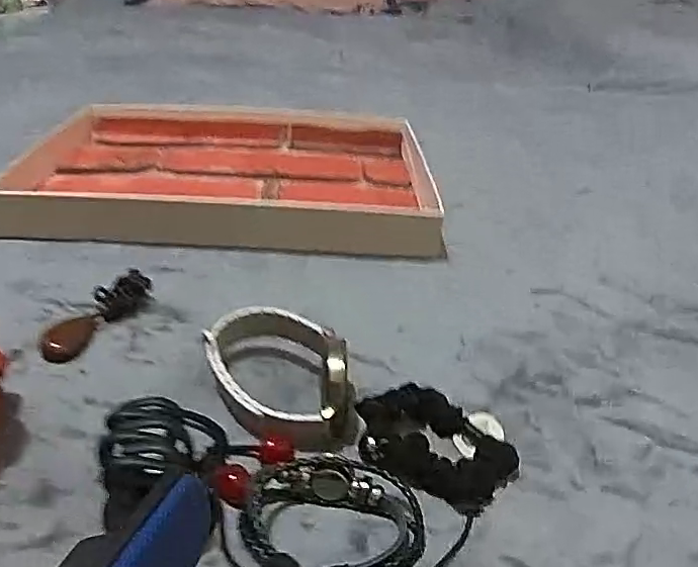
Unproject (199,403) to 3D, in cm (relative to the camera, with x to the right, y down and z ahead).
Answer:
(-7.2, 5.6, 28.7)

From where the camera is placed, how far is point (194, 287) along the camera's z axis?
368 mm

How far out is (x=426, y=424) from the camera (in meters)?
0.282

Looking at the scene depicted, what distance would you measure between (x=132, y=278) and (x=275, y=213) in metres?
0.107

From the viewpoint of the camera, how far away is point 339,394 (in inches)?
10.70

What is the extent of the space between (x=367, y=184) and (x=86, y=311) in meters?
0.281

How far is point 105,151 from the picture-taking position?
56.7cm

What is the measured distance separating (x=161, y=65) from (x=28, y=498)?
0.829 metres

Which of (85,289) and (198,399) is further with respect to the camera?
(85,289)

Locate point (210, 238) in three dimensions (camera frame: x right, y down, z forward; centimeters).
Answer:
(-9.2, -3.0, 40.9)

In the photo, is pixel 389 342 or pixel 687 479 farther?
pixel 389 342

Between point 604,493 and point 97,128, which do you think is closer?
point 604,493

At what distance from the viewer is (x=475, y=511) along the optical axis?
245 mm

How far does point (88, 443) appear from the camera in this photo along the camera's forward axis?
0.840 feet

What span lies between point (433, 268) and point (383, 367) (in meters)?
0.112

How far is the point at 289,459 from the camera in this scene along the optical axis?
0.861 feet

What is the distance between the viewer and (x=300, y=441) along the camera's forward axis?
272mm

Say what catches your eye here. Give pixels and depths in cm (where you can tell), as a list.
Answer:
- black bead bracelet (441,448)
- brown teardrop pendant (77,339): 30.6 cm
- white-strap watch (284,377): 31.0 cm
- bedspread (664,311): 37.9 cm
- dark braided bracelet (335,524)
